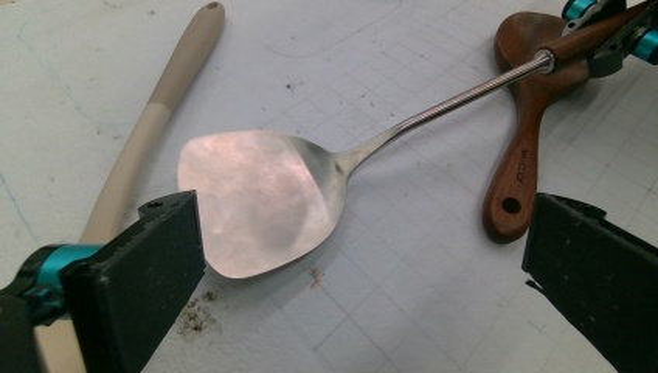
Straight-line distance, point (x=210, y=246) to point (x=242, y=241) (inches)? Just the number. 0.6
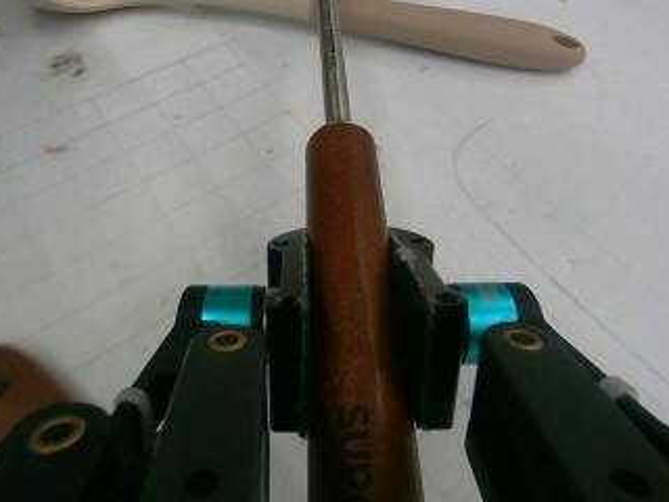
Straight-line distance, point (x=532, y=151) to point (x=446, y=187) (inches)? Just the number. 1.7
